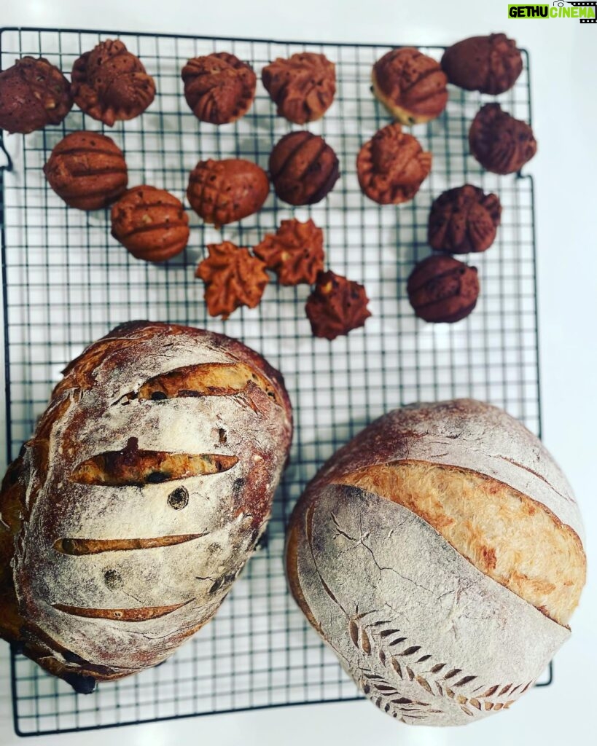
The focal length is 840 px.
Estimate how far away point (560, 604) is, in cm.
54.9
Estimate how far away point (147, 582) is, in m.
0.504
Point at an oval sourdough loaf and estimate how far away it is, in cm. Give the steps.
Pixel: (439, 560)
Endpoints: (436, 403), (443, 723)
Span in the image = √((443 − 436)² + (723 − 403)²) = 320 px
Real span ≈ 20.6 cm
Distance = focal length × real span ÷ span in the image = 840 × 20.6 ÷ 320 = 54.1 cm
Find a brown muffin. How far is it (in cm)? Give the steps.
Pixel: (111, 83)
Endpoints: (81, 56), (143, 111)
Span in the image = √((143 − 81)² + (111 − 56)²) = 83 px
Real span ≈ 6.0 cm
Distance = focal length × real span ÷ span in the image = 840 × 6.0 ÷ 83 = 60.7 cm
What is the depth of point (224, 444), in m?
0.516
